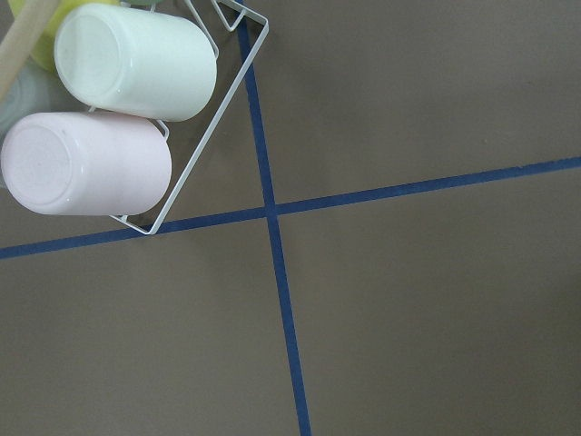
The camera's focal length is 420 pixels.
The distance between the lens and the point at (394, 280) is 38.9 centimeters.
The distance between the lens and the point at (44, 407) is 38.9 centimeters.
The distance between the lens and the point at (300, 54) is 40.0 centimeters.
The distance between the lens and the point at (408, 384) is 38.4 centimeters.
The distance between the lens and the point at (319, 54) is 40.0 centimeters.
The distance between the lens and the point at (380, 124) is 39.6 centimeters.
